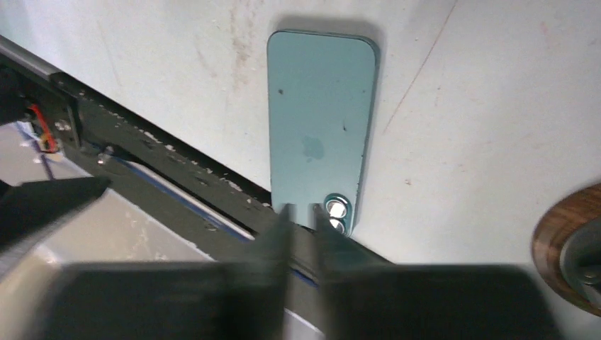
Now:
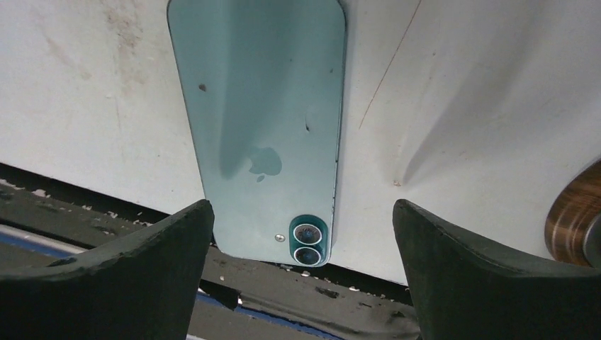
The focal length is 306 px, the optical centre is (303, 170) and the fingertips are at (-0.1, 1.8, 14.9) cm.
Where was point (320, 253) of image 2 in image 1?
[344, 226]
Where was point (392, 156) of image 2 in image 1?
[406, 159]
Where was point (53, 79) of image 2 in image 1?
[195, 75]
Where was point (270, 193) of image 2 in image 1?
[314, 172]
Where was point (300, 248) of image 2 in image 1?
[330, 219]
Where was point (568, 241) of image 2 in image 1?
[546, 257]
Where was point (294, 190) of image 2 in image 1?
[330, 172]
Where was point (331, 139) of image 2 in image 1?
[360, 139]
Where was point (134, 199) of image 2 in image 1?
[224, 162]
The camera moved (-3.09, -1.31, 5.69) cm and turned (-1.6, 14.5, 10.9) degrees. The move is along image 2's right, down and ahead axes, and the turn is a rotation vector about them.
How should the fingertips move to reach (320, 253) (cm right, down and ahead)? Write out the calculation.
Same point in image 1: (344, 226)
Lens distortion: small
With the camera's turn undone = (344, 226) rotated by (1.6, -14.5, -10.9) degrees = (276, 216)
Disparity in x = 276 − 320 = -44 px
Pixels from centre = 276 − 303 = -27 px
Depth = (focal length × move right − pixels from centre × move ahead) / disparity = (306 × (-3.09) − (-27) × 5.69) / (-44) = (-945.54 − (-153.63)) / (-44) = -791.91 / (-44) = 18.0 cm
Right of the camera = (x − centre x) × depth / focal length = (320 − 303) × 18.0 / 306 = 1.0 cm
Down from the camera = (y − centre y) × depth / focal length = (253 − 170) × 18.0 / 306 = 4.9 cm
Offset = (right, down, depth) − fingertips = (1.0, 4.9, 18.0) − (-0.1, 1.8, 14.9) = (1.1, 3.1, 3.1) cm
Between the fingers? no
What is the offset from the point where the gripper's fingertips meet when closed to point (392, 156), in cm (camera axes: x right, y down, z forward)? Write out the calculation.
Same point in image 1: (406, 159)
Lens distortion: small
With the camera's turn undone = (406, 159) rotated by (1.6, -14.5, -10.9) degrees = (321, 140)
Disparity in x = 321 − 392 = -71 px
Pixels from centre = 321 − 303 = 18 px
Depth = (focal length × move right − pixels from centre × move ahead) / disparity = (306 × (-3.09) − 18 × 5.69) / (-71) = (-945.54 − 102.42) / (-71) = -1047.96 / (-71) = 14.8 cm
Right of the camera = (x − centre x) × depth / focal length = (392 − 303) × 14.8 / 306 = 4.3 cm
Down from the camera = (y − centre y) × depth / focal length = (156 − 170) × 14.8 / 306 = -0.7 cm
Offset = (right, down, depth) − fingertips = (4.3, -0.7, 14.8) − (-0.1, 1.8, 14.9) = (4.4, -2.5, -0.1) cm
Between the fingers? no
